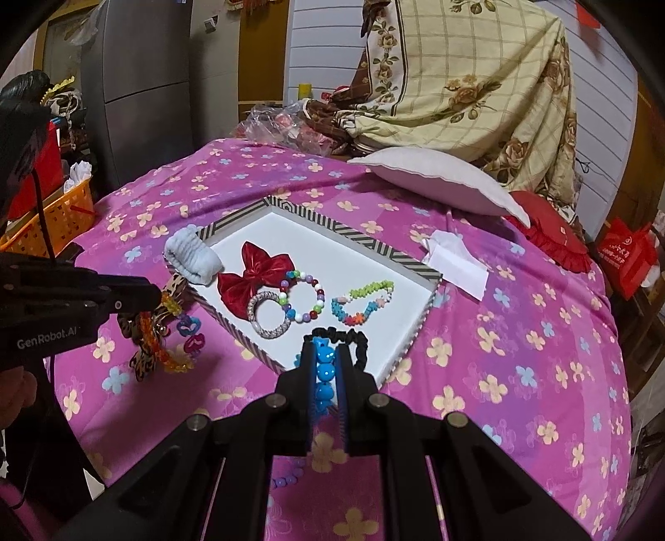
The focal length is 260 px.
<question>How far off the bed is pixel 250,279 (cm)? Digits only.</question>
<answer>1.9</answer>
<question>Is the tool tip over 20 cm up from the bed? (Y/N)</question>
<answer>N.</answer>
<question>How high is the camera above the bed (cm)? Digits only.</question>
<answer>24.3</answer>
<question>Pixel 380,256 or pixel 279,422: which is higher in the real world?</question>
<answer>pixel 279,422</answer>
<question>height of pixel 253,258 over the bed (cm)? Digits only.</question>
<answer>2.9</answer>
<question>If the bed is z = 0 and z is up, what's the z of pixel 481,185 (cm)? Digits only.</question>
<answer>10.6</answer>
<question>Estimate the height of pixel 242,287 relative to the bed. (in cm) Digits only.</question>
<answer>1.6</answer>
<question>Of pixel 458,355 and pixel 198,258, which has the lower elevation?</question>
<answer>pixel 458,355</answer>
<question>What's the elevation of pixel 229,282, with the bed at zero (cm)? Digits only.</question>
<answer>2.6</answer>
